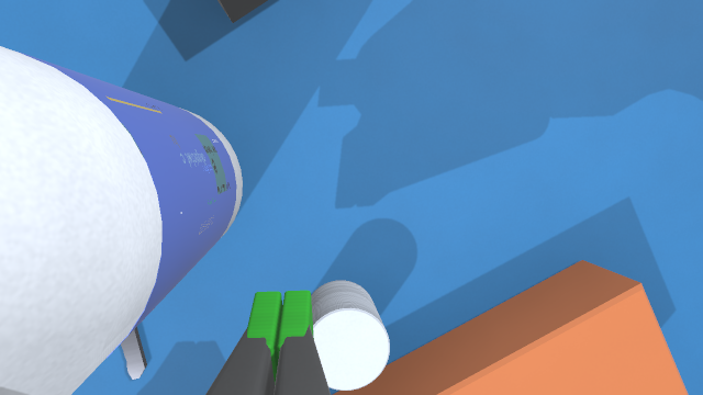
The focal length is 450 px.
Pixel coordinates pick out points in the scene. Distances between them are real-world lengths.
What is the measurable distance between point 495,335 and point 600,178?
73 millimetres

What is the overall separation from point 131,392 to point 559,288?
0.158 meters

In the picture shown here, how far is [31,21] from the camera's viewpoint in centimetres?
14.5

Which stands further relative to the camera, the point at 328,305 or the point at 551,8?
the point at 551,8

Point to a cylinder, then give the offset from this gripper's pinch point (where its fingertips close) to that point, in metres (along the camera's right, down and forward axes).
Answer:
(348, 335), offset (0.016, 0.010, 0.020)

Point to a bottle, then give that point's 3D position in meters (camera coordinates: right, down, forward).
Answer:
(96, 216), at (-0.028, 0.002, 0.050)

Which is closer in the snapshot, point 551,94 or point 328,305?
point 328,305

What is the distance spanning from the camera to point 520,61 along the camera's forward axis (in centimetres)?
16.3

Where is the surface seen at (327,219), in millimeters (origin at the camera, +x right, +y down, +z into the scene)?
(-9, 8, 162)

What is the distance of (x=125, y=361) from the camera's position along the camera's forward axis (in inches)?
6.28

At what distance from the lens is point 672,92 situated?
17.1cm

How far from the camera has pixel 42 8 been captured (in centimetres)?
14.5

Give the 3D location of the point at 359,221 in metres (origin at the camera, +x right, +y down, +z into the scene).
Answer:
(0.003, 0.009, 0.163)

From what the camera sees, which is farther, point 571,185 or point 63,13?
point 571,185

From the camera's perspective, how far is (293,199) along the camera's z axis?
16.0 centimetres

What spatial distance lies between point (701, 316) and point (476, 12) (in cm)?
15.2

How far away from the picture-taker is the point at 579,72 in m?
0.166

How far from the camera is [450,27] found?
15.9 centimetres

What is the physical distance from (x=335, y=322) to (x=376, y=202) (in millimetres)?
48
